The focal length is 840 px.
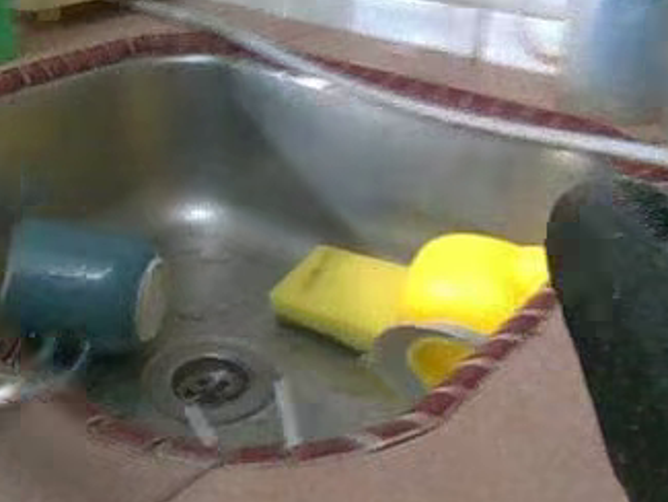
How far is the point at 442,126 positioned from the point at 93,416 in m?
0.323

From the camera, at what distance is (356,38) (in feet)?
2.086

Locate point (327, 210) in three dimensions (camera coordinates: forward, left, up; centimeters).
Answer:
(61.6, 0.5, 3.1)

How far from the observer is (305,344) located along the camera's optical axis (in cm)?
56.4

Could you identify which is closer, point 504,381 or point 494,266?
point 504,381

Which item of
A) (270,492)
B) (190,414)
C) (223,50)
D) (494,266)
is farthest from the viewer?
(223,50)

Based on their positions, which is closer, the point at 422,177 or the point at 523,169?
the point at 523,169

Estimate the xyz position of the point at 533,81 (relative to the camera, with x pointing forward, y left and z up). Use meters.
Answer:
(0.550, -0.128, 0.112)

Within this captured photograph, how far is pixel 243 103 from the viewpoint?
2.064 feet

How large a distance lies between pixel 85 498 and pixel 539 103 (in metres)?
0.378

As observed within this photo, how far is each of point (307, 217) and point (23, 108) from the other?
8.86 inches

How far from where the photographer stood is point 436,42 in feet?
1.997

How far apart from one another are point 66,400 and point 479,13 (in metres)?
0.424

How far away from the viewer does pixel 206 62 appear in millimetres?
631

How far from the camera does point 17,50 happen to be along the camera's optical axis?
58.7 cm

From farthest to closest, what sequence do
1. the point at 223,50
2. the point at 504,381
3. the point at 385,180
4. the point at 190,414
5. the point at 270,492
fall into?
the point at 223,50, the point at 385,180, the point at 190,414, the point at 504,381, the point at 270,492

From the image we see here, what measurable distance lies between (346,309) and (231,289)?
107mm

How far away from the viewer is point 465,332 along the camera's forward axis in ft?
1.460

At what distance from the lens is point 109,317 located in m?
0.509

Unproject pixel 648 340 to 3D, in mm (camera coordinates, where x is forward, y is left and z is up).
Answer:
(81, -28, -8)

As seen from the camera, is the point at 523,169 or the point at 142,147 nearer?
the point at 523,169

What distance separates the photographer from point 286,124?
608mm

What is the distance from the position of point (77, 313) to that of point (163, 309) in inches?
2.51
